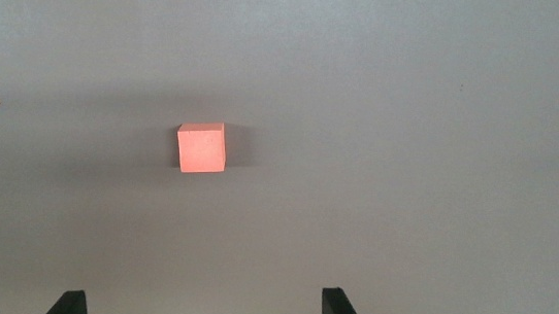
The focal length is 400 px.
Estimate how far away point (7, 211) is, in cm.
65.6
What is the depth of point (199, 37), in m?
0.572
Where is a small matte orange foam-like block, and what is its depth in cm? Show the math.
Location: (202, 153)
Opposite edges: (180, 148), (224, 147)
Span in pixels = √((224 − 180)² + (148 − 147)²) = 44 px
True span ≈ 6.2 cm
Depth = focal length × true span / span in pixels = 400 × 6.2 / 44 = 56.4 cm
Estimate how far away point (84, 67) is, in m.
0.588
